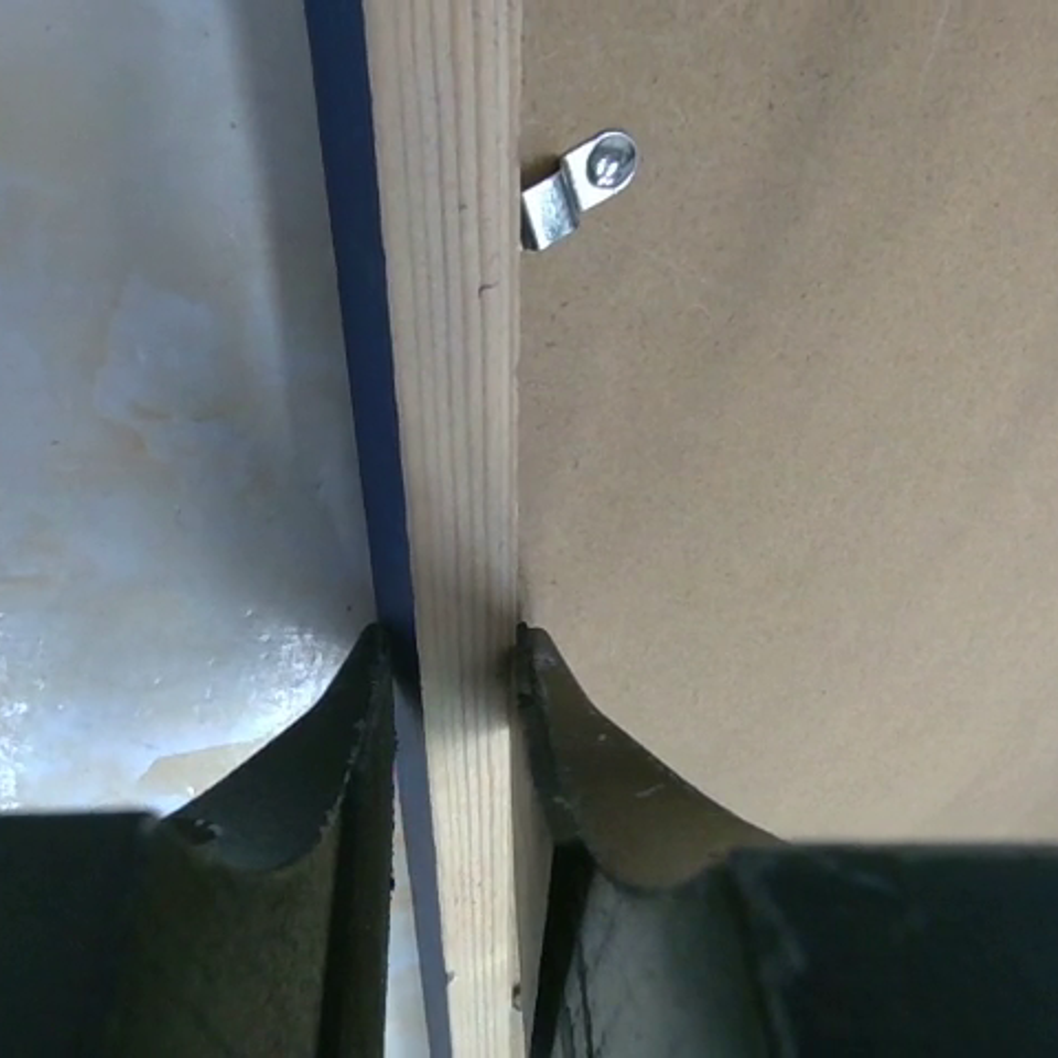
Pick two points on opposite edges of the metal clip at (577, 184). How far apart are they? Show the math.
True size ~ 1.7 cm
Opposite edges: (523, 232), (632, 138)
Apparent size = sqrt((632 - 523)**2 + (232 - 138)**2) = 144 px
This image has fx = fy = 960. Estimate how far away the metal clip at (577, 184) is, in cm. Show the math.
Distance from the camera = focal length * true size / apparent size = 960 * 1.7 / 144 = 11.3 cm
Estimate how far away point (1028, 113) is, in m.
0.136
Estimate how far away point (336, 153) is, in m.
0.101
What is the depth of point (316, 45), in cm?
9.5
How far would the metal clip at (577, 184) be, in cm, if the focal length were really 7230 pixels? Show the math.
Distance from the camera = focal length * true size / apparent size = 7230 * 1.7 / 144 = 85.4 cm
